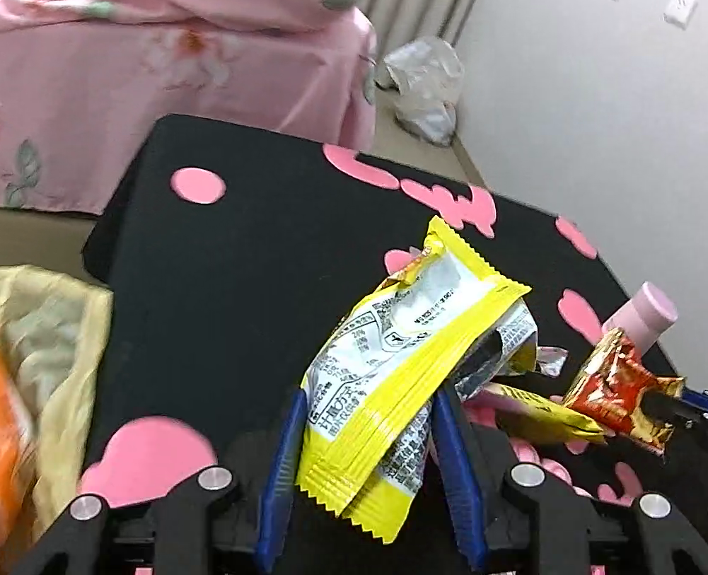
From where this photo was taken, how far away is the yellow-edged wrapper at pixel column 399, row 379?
Roughly 0.111 m
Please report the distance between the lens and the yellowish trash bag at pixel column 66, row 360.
Roughly 0.175 m
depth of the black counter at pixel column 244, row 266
Roughly 0.256 m
